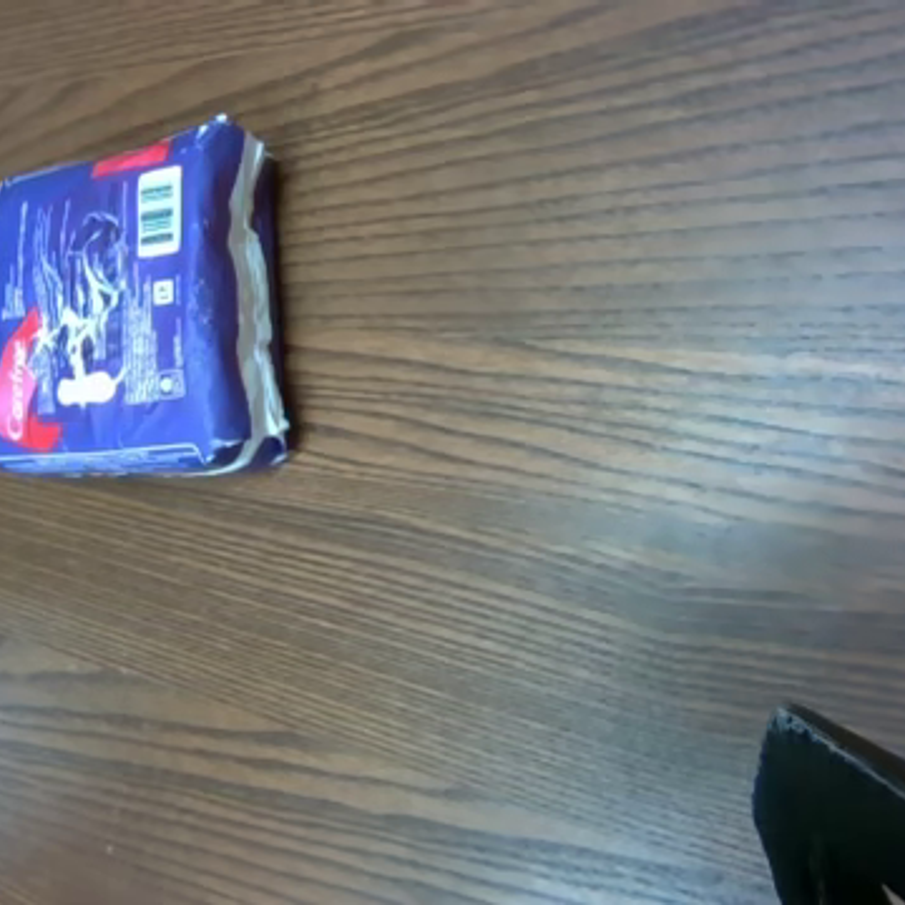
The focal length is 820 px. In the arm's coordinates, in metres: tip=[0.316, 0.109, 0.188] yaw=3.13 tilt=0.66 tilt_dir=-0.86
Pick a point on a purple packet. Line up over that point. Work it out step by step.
Purple packet: pixel (131, 235)
Where the gripper would land: (631, 581)
Offset right in the image ≈ -0.169 m
Offset up in the image ≈ 0.126 m
Image right, in the arm's axes = (cos(yaw), sin(yaw)) = (cos(3.13), sin(3.13)) = (-1.000, 0.012)
Image up, in the arm's axes = (-sin(yaw), cos(yaw)) = (-0.012, -1.000)
Move = offset right × image right + offset up × image up = -0.169 × (-1.000, 0.012) + 0.126 × (-0.012, -1.000) = (0.167, -0.128) m
Target = tip + move = (0.316, 0.109) + (0.167, -0.128) = (0.483, -0.019) m
Length of the move = √(0.167² + (-0.128)²) = 0.210 m
Lined up before moving (within 0.02 m)? 0.210 ≥ 0.02, so no
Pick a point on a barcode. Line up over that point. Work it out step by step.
Barcode: pixel (159, 184)
Where the gripper would land: (631, 581)
Offset right in the image ≈ -0.157 m
Offset up in the image ≈ 0.143 m
Image right, in the arm's axes = (cos(yaw), sin(yaw)) = (cos(3.13), sin(3.13)) = (-1.000, 0.012)
Image up, in the arm's axes = (-sin(yaw), cos(yaw)) = (-0.012, -1.000)
Move = offset right × image right + offset up × image up = -0.157 × (-1.000, 0.012) + 0.143 × (-0.012, -1.000) = (0.155, -0.145) m
Target = tip + move = (0.316, 0.109) + (0.155, -0.145) = (0.471, -0.036) m
Length of the move = √(0.155² + (-0.145)²) = 0.212 m
Lined up before moving (within 0.02 m)? 0.212 ≥ 0.02, so no
